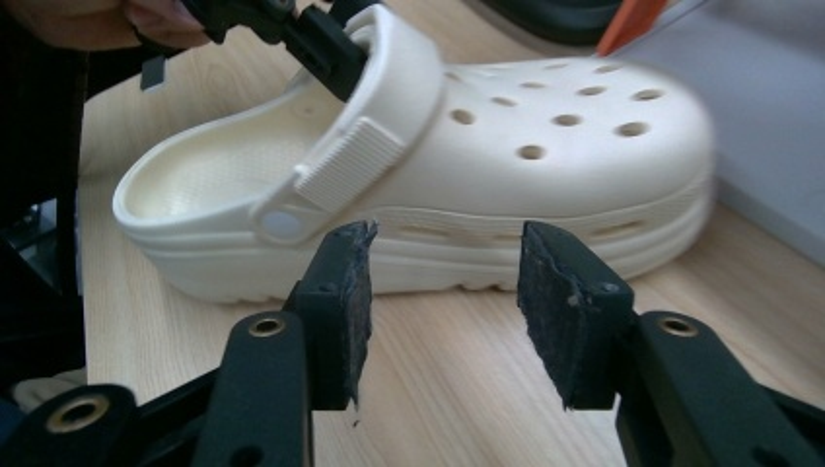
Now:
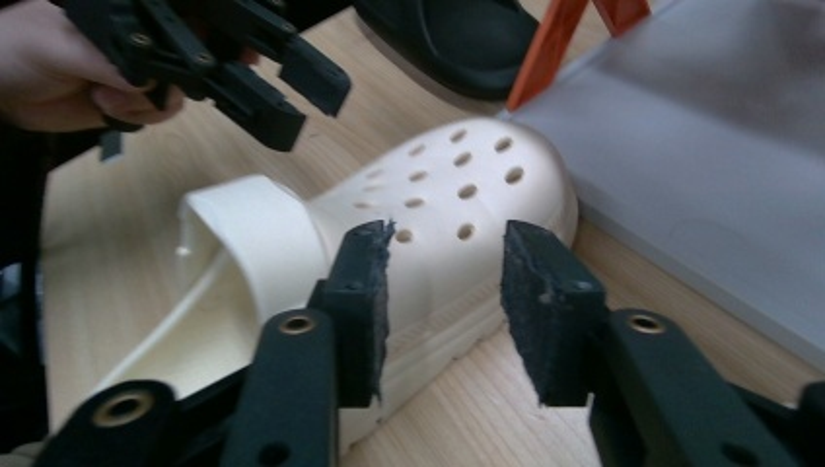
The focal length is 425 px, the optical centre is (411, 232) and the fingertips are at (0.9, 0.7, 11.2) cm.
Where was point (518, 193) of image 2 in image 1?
[624, 148]
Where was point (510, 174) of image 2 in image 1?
[629, 125]
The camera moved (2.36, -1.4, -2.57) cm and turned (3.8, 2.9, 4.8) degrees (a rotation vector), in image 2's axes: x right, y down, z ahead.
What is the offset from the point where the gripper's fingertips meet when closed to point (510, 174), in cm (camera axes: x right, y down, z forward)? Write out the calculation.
Match in image 1: (629, 125)
Lens distortion: small
Without the rotation = (629, 125) rotated by (-3.8, -2.9, -4.8) degrees = (591, 140)
Parallax in x = 591 - 510 = 81 px
Pixels from centre = 591 - 411 = 180 px
Depth = (focal length × move right - pixels from centre × move ahead) / parallax = (425 × 2.36 - 180 × (-2.57)) / 81 = (1003 - (-462.6)) / 81 = 1465.6 / 81 = 18.1 cm
Right of the camera = (x - centre x) × depth / focal length = (510 - 411) × 18.1 / 425 = 4.2 cm
Down from the camera = (y - centre y) × depth / focal length = (174 - 232) × 18.1 / 425 = -2.5 cm
Offset = (right, down, depth) - fingertips = (4.2, -2.5, 18.1) - (0.9, 0.7, 11.2) = (3.3, -3.2, 6.9) cm
If I closed now, would that point be between the fingertips? no
